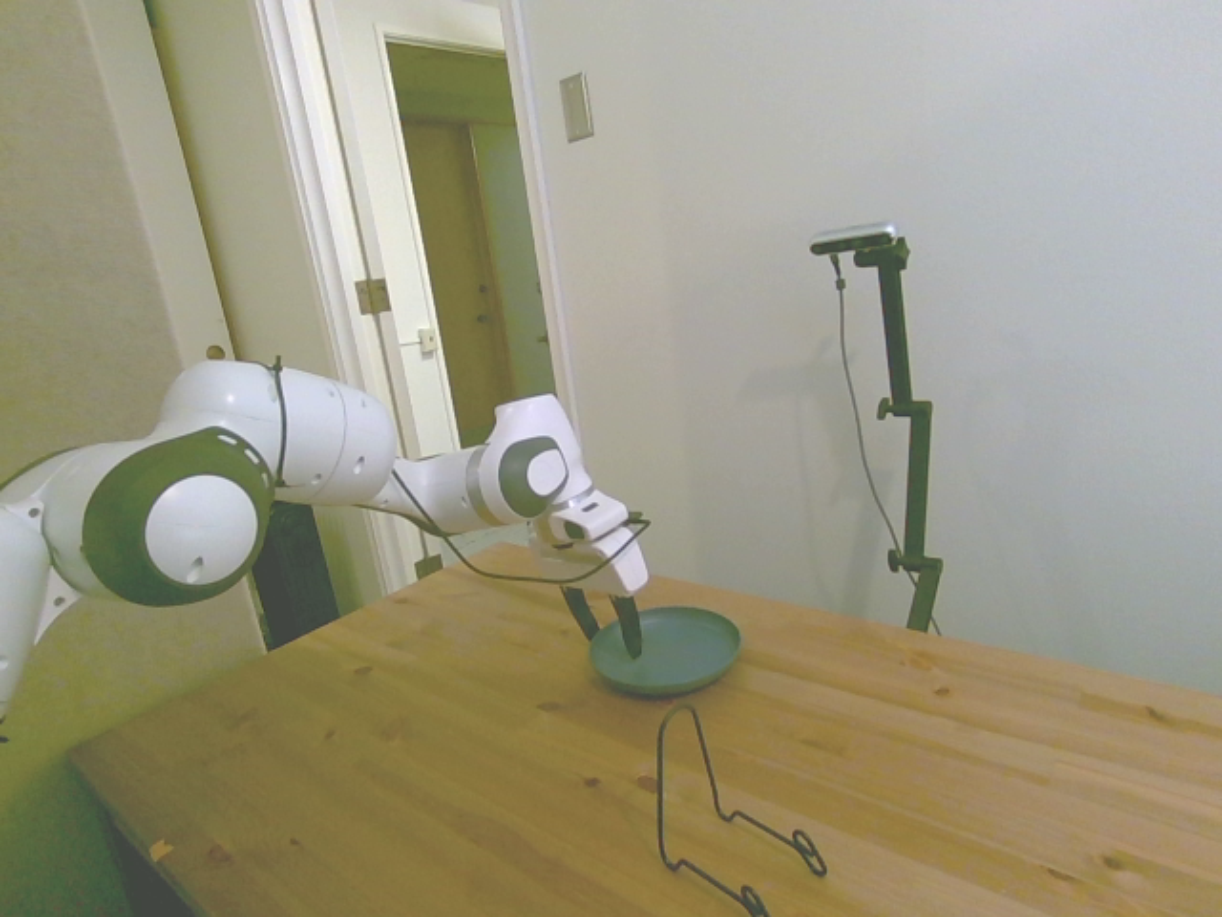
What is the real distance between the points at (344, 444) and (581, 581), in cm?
41.3
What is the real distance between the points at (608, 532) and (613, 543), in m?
0.015
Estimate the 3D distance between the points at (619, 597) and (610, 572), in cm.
4.1
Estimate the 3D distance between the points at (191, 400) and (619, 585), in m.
0.496
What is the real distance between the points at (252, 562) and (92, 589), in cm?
9.3
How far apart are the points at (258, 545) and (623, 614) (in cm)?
50.3
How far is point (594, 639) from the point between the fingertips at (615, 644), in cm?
4.0
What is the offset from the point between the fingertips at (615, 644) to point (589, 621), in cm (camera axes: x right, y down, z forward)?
-3.5, -2.5, 2.4
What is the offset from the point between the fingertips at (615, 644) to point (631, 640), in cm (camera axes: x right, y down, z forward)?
1.9, -1.7, -5.0
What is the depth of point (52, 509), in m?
0.467
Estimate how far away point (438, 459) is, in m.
0.863
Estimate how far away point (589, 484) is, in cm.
91.4
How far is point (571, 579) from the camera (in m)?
0.959
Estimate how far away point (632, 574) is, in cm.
87.2
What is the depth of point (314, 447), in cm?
58.4
